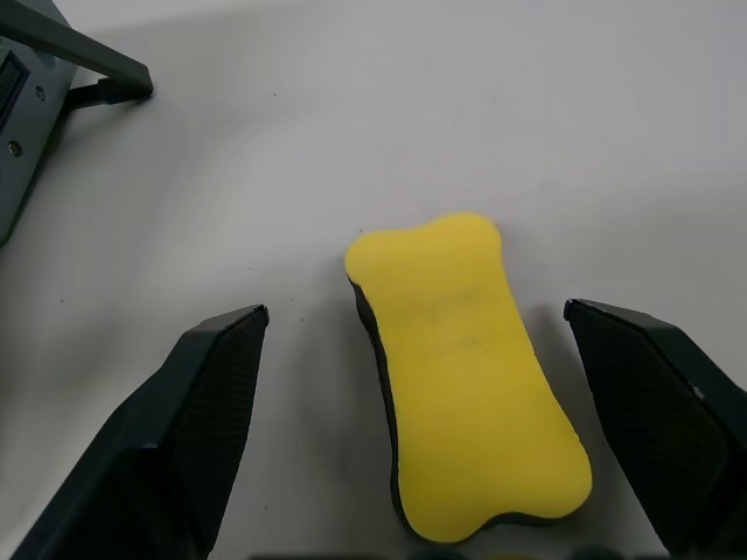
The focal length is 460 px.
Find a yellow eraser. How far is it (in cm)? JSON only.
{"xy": [488, 452], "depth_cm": 8.2}
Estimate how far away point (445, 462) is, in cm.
8.2
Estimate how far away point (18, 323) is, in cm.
12.8
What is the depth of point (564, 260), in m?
0.12
